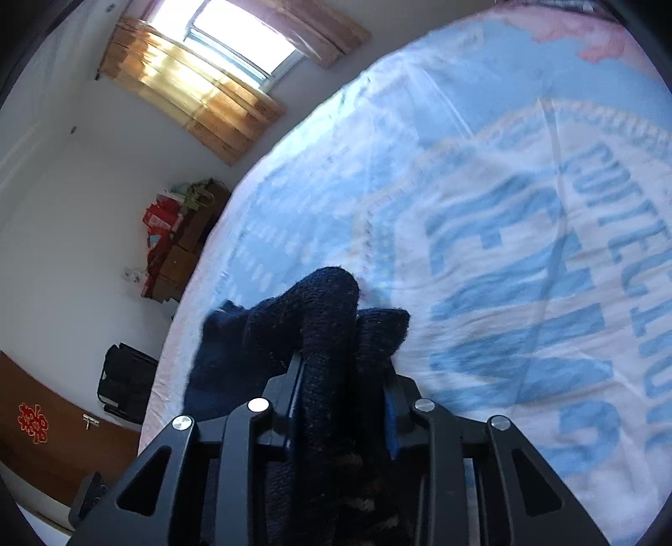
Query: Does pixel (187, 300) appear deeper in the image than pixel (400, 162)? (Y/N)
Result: Y
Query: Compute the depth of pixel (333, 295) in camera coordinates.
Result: approximately 10.2 cm
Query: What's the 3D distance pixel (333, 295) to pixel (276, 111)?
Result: approximately 199.7 cm
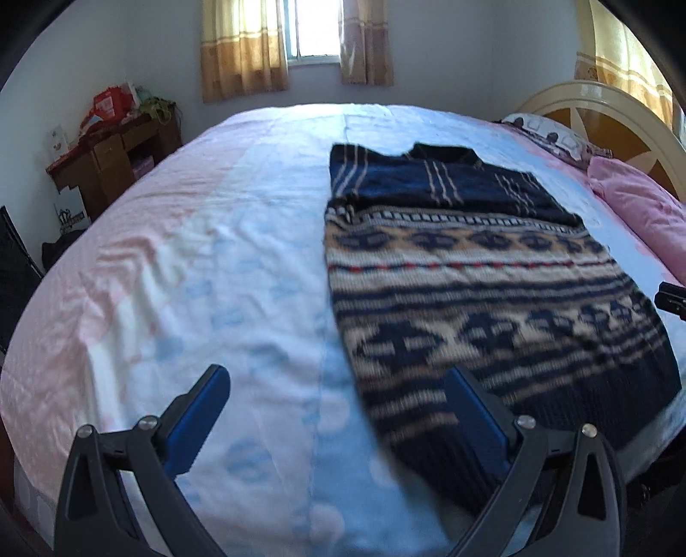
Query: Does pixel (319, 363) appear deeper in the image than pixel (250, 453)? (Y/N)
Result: Y
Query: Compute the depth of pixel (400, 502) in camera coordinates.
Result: approximately 11.5 cm
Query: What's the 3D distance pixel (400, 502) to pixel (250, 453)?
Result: approximately 9.8 cm
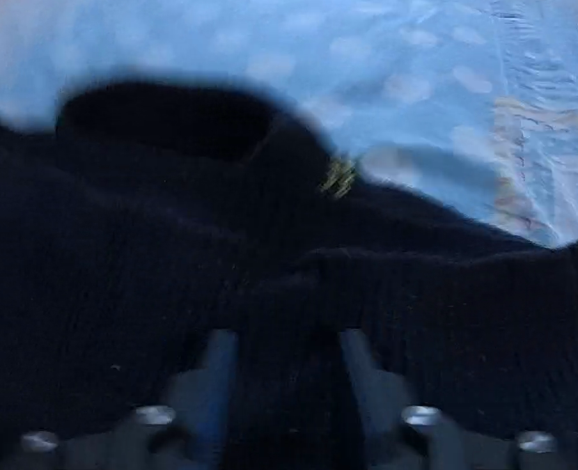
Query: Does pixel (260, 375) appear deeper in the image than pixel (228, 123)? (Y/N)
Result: N
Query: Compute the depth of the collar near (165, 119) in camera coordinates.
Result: approximately 15.4 cm
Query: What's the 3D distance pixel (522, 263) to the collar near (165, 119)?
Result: approximately 15.6 cm
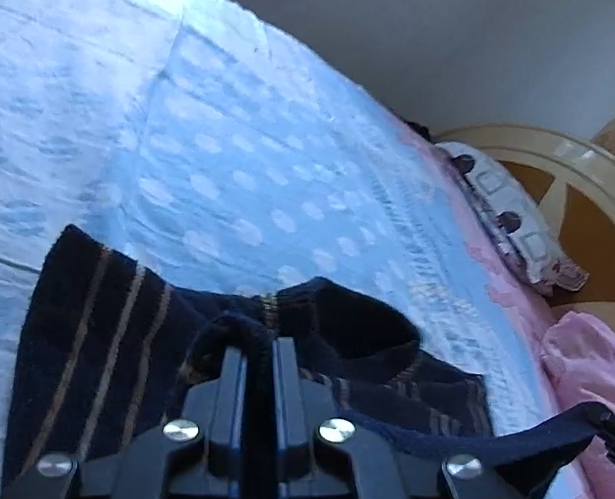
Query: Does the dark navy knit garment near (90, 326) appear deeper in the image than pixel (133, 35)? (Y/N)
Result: N
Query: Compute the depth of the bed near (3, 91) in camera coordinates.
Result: approximately 24.3 cm
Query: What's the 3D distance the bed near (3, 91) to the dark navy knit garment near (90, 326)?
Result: approximately 22.6 cm
